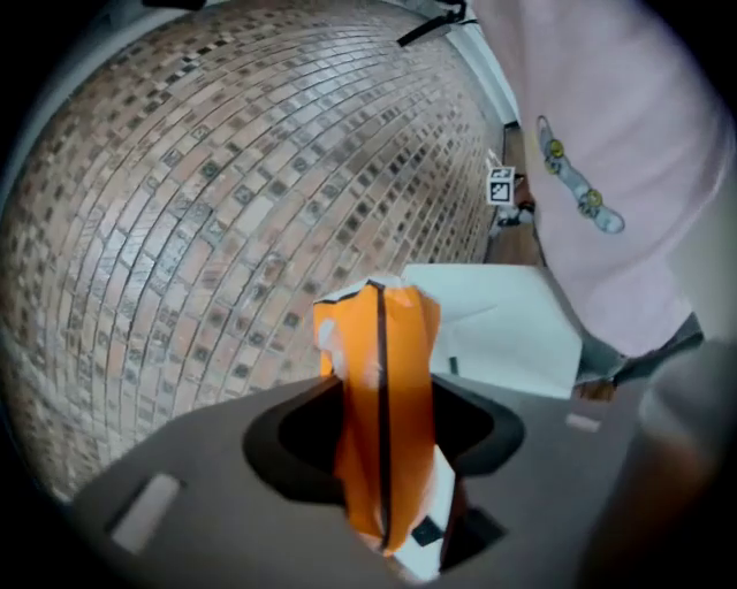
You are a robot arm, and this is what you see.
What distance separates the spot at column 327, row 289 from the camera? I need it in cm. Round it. 56 centimeters
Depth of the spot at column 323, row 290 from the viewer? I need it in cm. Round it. 55 centimeters
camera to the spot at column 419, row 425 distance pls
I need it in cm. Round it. 7 centimeters
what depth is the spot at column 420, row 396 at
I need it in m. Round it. 0.08 meters
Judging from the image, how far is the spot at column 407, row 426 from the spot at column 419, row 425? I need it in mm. 7 millimeters
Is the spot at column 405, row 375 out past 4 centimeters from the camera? Yes
